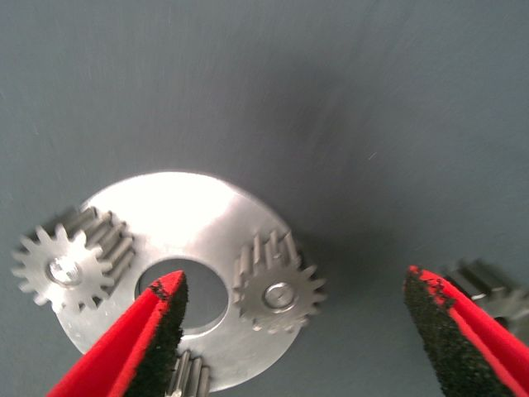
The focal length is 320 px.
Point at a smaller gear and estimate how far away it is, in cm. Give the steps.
Position in the image: (278, 293)
Endpoints: (244, 246), (303, 325)
Apparent size = √((303 − 244)² + (325 − 246)²) = 99 px
Real size ≈ 4.6 cm
Distance = focal length × real size / apparent size = 320 × 4.6 / 99 = 14.9 cm
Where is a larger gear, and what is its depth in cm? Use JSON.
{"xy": [497, 294], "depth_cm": 16.7}
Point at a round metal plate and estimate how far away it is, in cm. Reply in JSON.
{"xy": [193, 217], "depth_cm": 15.9}
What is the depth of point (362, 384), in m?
0.21
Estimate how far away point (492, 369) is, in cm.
6.0
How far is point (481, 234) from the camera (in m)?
0.18
